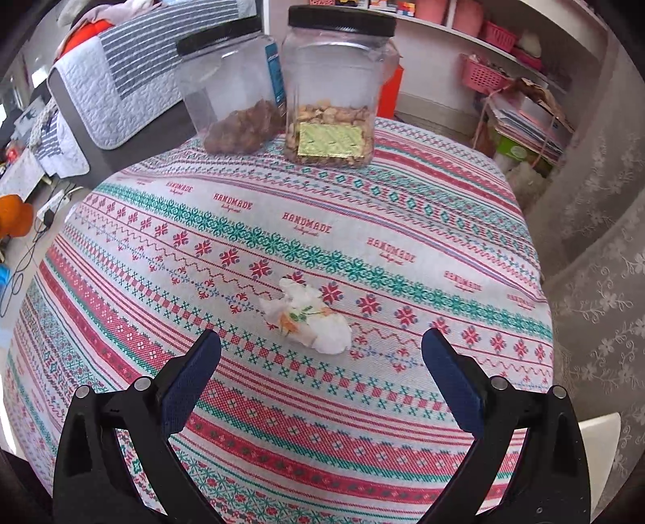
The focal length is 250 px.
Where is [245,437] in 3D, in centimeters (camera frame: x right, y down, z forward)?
(-4.9, 11.1, 12.3)

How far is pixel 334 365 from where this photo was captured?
0.493ft

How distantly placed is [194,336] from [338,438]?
12.0cm

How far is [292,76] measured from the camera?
166mm

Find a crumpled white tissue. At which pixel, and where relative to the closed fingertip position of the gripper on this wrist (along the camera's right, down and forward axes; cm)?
(310,320), offset (-0.8, -0.3, 1.3)

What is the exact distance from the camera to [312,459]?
11.7cm

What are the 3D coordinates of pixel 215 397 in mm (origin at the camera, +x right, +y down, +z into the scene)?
(-71, 89, 136)

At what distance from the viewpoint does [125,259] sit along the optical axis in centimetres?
18.3

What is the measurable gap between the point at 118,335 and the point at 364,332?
0.653ft

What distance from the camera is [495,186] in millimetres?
257

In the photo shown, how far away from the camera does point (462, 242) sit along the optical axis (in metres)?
0.20

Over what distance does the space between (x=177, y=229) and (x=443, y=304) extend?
23.8 centimetres

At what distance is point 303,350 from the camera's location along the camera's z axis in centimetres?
15.5

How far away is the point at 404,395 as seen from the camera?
0.457ft

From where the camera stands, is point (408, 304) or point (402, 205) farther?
point (402, 205)

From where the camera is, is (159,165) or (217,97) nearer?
(217,97)

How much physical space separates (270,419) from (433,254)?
17.3 centimetres

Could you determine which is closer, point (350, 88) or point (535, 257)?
point (350, 88)
